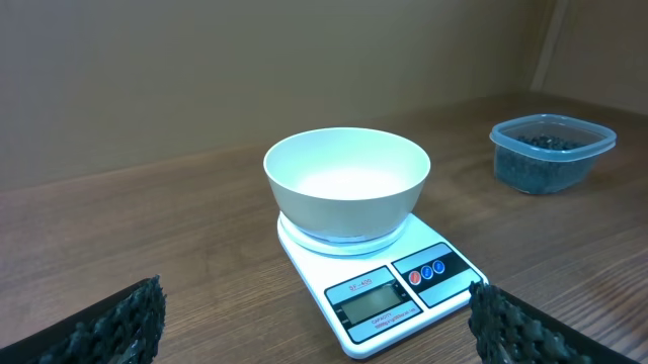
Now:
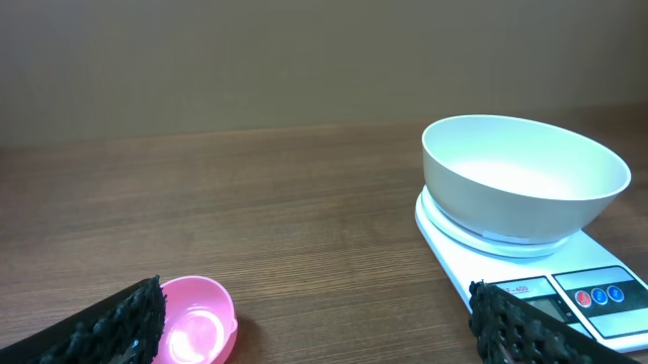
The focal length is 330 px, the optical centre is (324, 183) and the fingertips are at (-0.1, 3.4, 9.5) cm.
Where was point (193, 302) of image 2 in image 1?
out of view
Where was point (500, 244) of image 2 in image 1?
[345, 245]
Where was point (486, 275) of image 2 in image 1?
[337, 277]
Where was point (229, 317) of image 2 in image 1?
out of view
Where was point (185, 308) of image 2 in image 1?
out of view
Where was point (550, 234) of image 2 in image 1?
[380, 227]
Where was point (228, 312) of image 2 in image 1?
out of view
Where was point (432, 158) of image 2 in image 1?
[272, 180]
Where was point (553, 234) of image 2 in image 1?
[383, 226]
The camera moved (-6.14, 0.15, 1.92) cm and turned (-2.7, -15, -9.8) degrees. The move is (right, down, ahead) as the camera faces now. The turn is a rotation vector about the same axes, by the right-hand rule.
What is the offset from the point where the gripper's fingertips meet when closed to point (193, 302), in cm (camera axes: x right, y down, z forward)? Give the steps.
Match in image 1: out of view, so can't triangulate
Estimated depth ~ 25.1 cm
Right of the camera = (x - centre x) * depth / focal length = (193 - 324) * 25.1 / 330 = -10.0 cm
Down from the camera = (y - centre y) * depth / focal length = (302 - 183) * 25.1 / 330 = 9.1 cm
From the fingertips = (right, down, depth) - fingertips = (-10.0, 9.1, 25.1) - (-0.1, 3.4, 9.5) = (-9.9, 5.7, 15.6) cm
Would the fingertips close on that exact spot? no
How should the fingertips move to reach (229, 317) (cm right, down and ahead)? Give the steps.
Match in image 1: out of view, so can't triangulate
Estimated depth ~ 23.5 cm
Right of the camera ~ -6.8 cm
Down from the camera ~ 9.7 cm
From the fingertips = (right, down, depth) - fingertips = (-6.8, 9.7, 23.5) - (-0.1, 3.4, 9.5) = (-6.7, 6.3, 14.0) cm
Would the fingertips close on that exact spot? no
